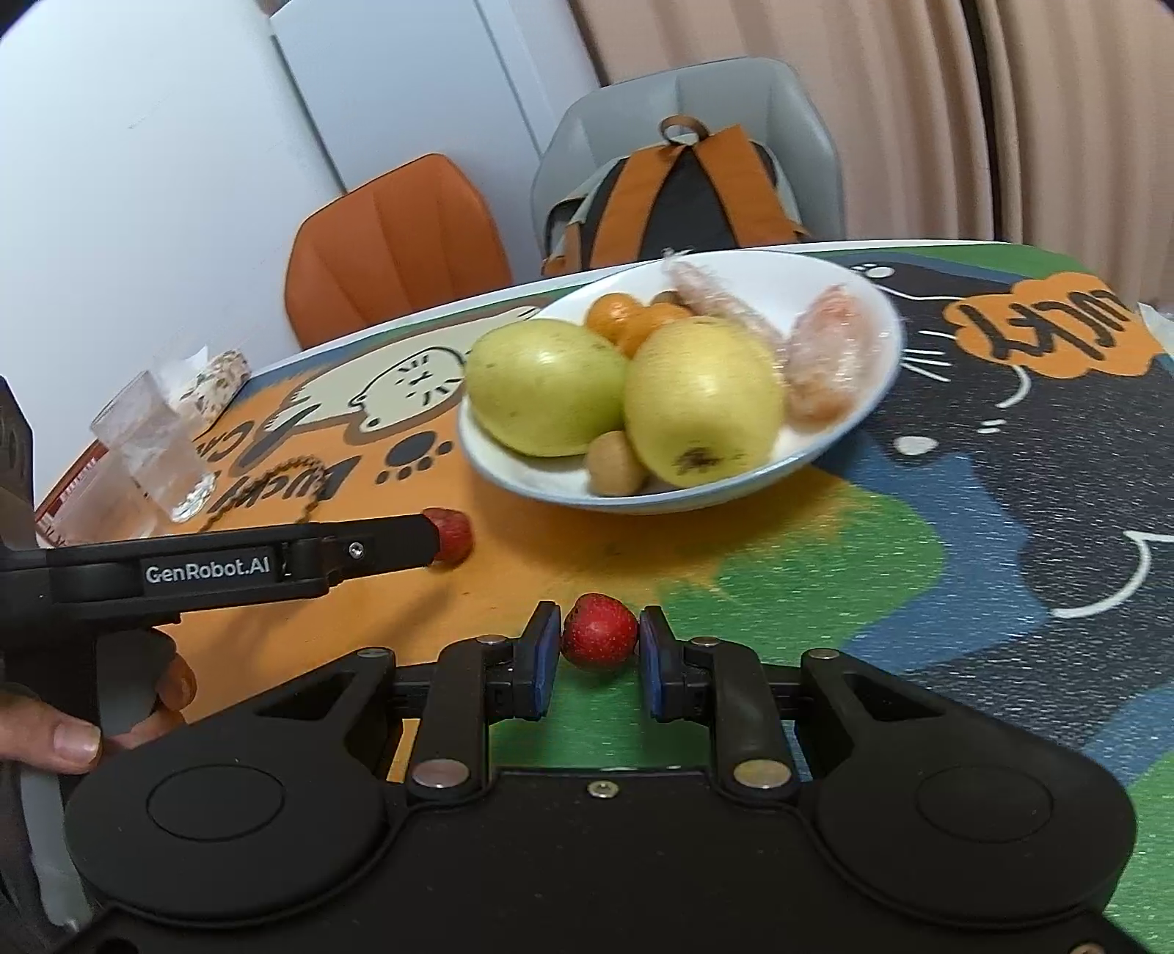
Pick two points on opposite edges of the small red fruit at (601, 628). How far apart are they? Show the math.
Physical span ≈ 2.0 cm
Edges: (594, 669), (607, 595)
Apparent span = sqrt((607 - 594)^2 + (669 - 595)^2) = 75 px
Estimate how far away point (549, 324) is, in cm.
22.9
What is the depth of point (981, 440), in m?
0.191
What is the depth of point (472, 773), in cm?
5.7
